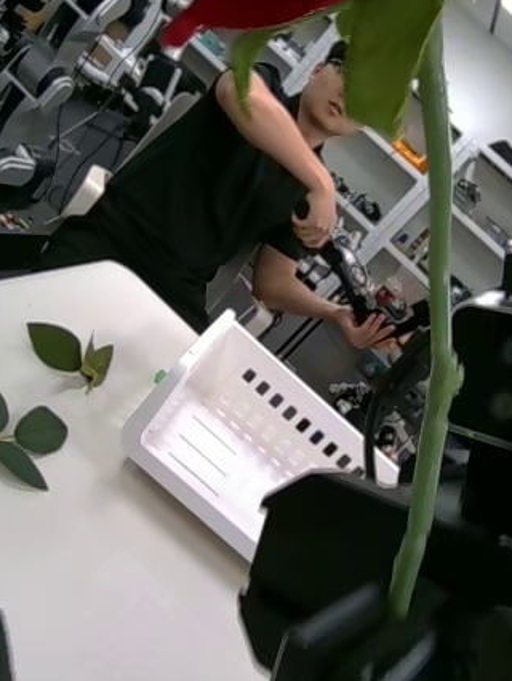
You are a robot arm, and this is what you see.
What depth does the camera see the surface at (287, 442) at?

The surface at (287, 442) sits 865 mm from the camera.

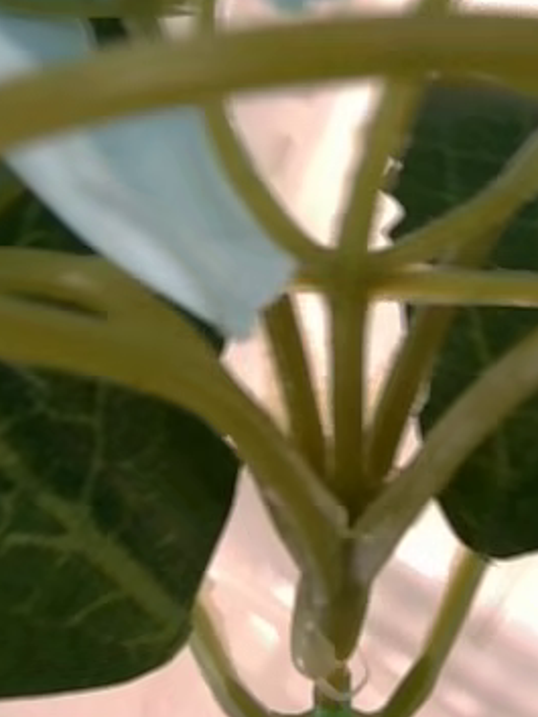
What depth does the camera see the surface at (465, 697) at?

The surface at (465, 697) sits 292 mm from the camera.

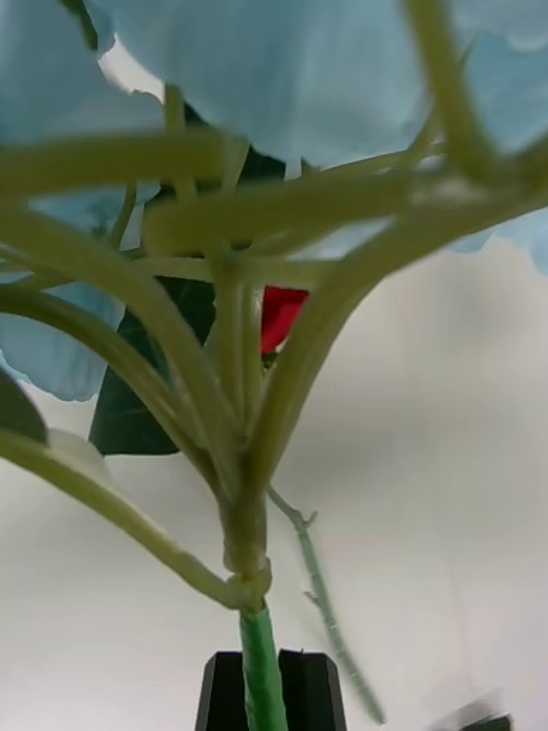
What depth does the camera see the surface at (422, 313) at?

The surface at (422, 313) sits 327 mm from the camera.

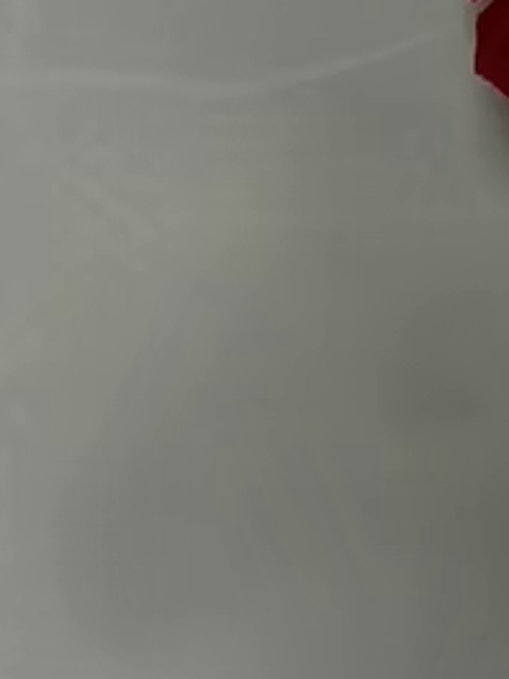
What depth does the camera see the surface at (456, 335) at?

The surface at (456, 335) sits 117 mm from the camera.

